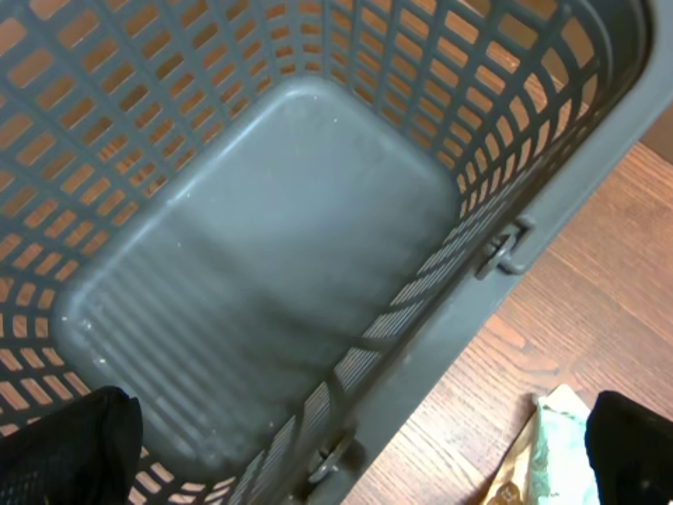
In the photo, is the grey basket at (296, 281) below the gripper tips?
nope

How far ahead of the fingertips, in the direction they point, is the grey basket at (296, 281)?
30.5 centimetres

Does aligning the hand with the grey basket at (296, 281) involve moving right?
nope

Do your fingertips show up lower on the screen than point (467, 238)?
yep

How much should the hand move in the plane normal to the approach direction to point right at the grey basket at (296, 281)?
left: 5.5 centimetres, down: 14.1 centimetres

